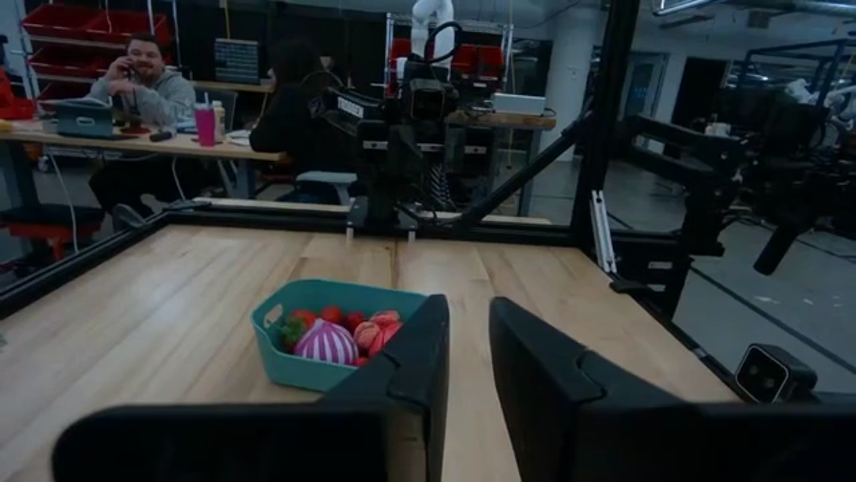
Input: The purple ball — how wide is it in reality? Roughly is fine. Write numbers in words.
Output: five centimetres
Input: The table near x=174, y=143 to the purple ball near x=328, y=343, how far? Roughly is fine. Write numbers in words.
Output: two hundred sixteen centimetres
